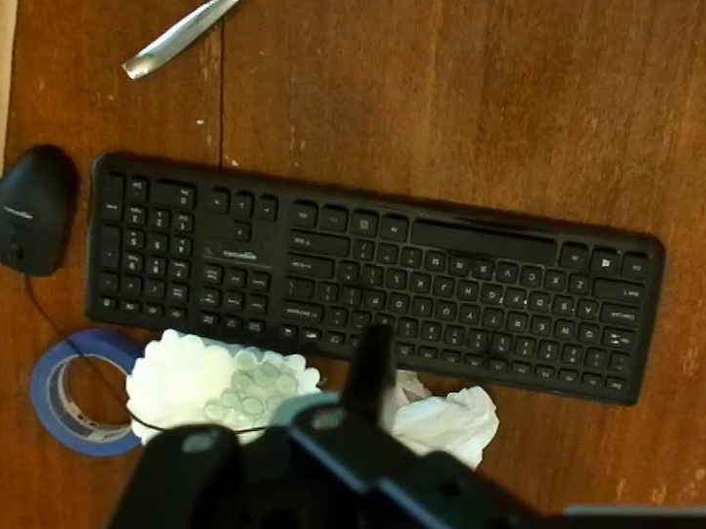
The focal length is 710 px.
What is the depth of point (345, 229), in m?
0.56
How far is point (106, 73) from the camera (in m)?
0.55
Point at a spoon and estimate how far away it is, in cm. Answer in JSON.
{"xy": [212, 16], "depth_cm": 52.8}
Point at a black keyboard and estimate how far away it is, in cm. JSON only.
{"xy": [430, 286], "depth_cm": 56.3}
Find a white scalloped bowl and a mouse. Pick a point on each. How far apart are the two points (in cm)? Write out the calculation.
White scalloped bowl: at (183, 374), depth ≈ 55.9 cm
Mouse: at (29, 209), depth ≈ 55.3 cm
Gap in the image plane ≈ 17.4 cm
Depth gap = 55.9 - 55.3 = 0.6 cm
Distance = sqrt(gap in the image plane^2 + depth gap^2) = sqrt(17.4^2 + 0.6^2) = 17.4 cm
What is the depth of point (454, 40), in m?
0.53
